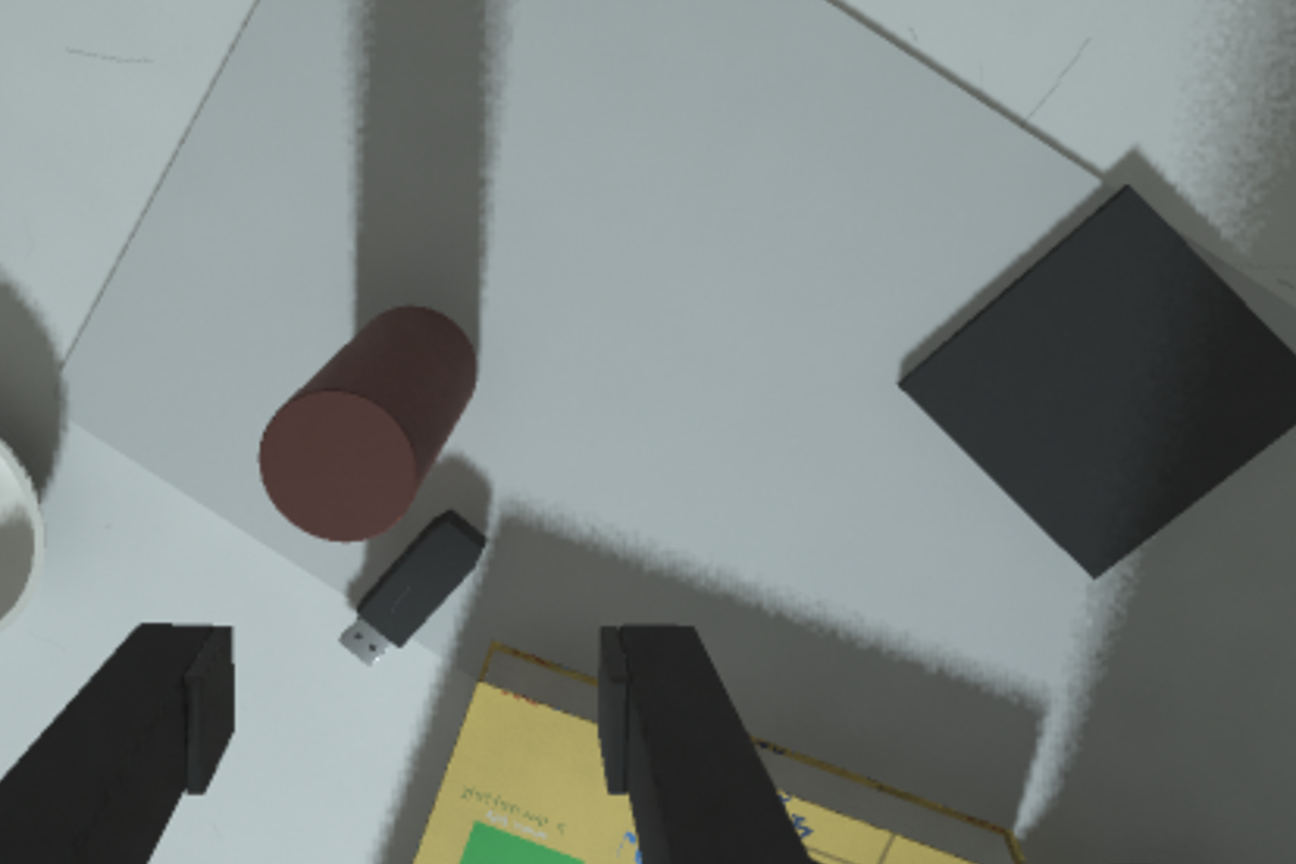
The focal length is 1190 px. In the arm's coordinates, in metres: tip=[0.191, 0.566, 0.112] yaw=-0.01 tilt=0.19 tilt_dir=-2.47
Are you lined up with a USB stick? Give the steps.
USB stick: at (414, 586)
Going straight down, the gripper lands at: (568, 312)
Gap right in the image ~ -0.039 m
Gap up in the image ~ -0.078 m
Image right, in the arm's axes = (cos(yaw), sin(yaw)) = (cos(-0.01), sin(-0.01)) = (1.000, -0.010)
Image up, in the arm's axes = (-sin(yaw), cos(yaw)) = (0.010, 1.000)
Move = gap right * image right + gap up * image up = -0.039 * (1.000, -0.010) + (-0.078) * (0.010, 1.000) = (-0.040, -0.078) m
New position = tip + move = (0.191, 0.566) + (-0.040, -0.078) = (0.151, 0.488) m
Distance to move = sqrt((-0.040)**2 + (-0.078)**2) = 0.088 m
Lined up (within 0.02 m)? 0.088 >= 0.02, so no
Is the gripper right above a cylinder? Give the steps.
Cylinder: at (367, 427)
Going straight down, the gripper lands at: (568, 312)
Gap right in the image ~ -0.035 m
Gap up in the image ~ -0.008 m
Image right, in the arm's axes = (cos(yaw), sin(yaw)) = (cos(-0.01), sin(-0.01)) = (1.000, -0.010)
Image up, in the arm's axes = (-sin(yaw), cos(yaw)) = (0.010, 1.000)
Move = gap right * image right + gap up * image up = -0.035 * (1.000, -0.010) + (-0.008) * (0.010, 1.000) = (-0.035, -0.008) m
New position = tip + move = (0.191, 0.566) + (-0.035, -0.008) = (0.156, 0.558) m
Distance to move = sqrt((-0.035)**2 + (-0.008)**2) = 0.036 m
Lined up (within 0.02 m)? 0.036 >= 0.02, so no
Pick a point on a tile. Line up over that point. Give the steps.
Tile: at (1112, 383)
Going straight down, the gripper lands at: (568, 312)
Gap right in the image ~ 0.138 m
Gap up in the image ~ -0.010 m
Image right, in the arm's axes = (cos(yaw), sin(yaw)) = (cos(-0.01), sin(-0.01)) = (1.000, -0.010)
Image up, in the arm's axes = (-sin(yaw), cos(yaw)) = (0.010, 1.000)
Move = gap right * image right + gap up * image up = 0.138 * (1.000, -0.010) + (-0.010) * (0.010, 1.000) = (0.138, -0.011) m
New position = tip + move = (0.191, 0.566) + (0.138, -0.011) = (0.329, 0.555) m
Distance to move = sqrt(0.138**2 + (-0.011)**2) = 0.138 m
Lined up to begin with (within 0.02 m)? 0.138 >= 0.02, so no
